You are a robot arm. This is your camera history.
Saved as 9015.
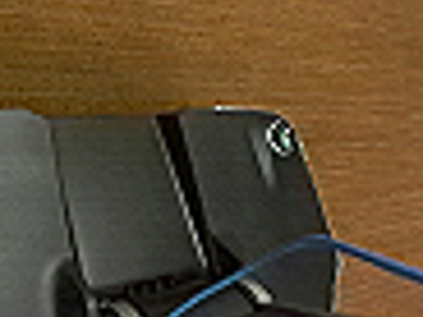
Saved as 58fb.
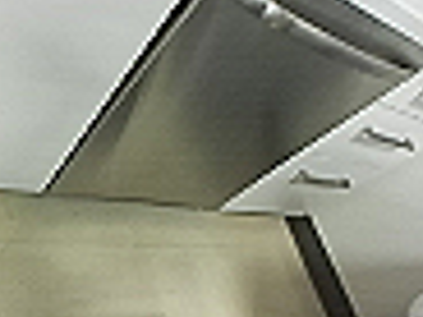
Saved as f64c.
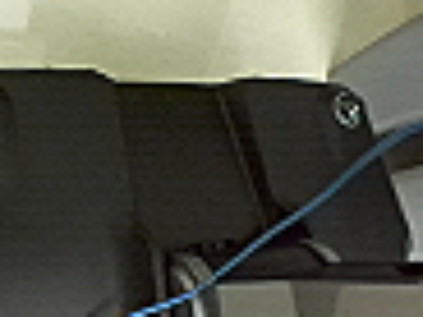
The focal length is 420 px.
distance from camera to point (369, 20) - 127 centimeters.
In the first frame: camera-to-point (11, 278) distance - 41 centimeters.
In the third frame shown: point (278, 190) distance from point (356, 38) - 81 centimeters.
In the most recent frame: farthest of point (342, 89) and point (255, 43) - Point (255, 43).
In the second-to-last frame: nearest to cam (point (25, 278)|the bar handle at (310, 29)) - The bar handle at (310, 29).
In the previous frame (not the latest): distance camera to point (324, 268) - 170 centimeters.
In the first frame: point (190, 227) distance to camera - 58 centimeters.
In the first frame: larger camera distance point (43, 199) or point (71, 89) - Point (71, 89).
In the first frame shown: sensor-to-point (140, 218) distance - 55 centimeters.
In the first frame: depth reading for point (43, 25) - 80 centimeters.
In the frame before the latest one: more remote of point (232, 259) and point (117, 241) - Point (232, 259).
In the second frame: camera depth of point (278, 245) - 171 centimeters.
